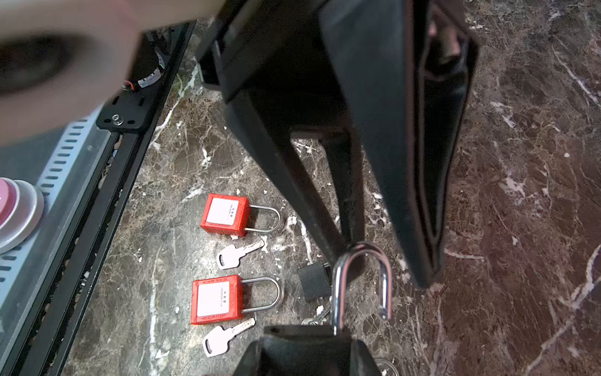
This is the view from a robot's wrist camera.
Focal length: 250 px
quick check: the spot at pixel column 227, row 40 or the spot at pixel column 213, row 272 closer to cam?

Of the spot at pixel column 227, row 40 and the spot at pixel column 213, row 272, the shallower in depth is the spot at pixel column 227, row 40.

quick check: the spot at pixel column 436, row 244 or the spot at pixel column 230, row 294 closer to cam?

Of the spot at pixel column 436, row 244 and the spot at pixel column 230, row 294, the shallower in depth is the spot at pixel column 436, row 244.

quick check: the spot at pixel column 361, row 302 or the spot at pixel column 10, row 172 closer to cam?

Of the spot at pixel column 361, row 302 and the spot at pixel column 10, row 172, the shallower in depth is the spot at pixel column 361, row 302.

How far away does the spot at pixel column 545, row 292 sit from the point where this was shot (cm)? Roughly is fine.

The camera depth at the spot at pixel column 545, row 292 is 24 centimeters.

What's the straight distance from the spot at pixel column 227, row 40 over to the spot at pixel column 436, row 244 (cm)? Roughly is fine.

The estimated distance from the spot at pixel column 436, row 244 to the spot at pixel column 227, row 40 is 10 centimeters.

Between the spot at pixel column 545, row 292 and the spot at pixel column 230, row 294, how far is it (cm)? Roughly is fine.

The Euclidean distance from the spot at pixel column 230, row 294 to the spot at pixel column 545, row 292 measures 31 centimeters.

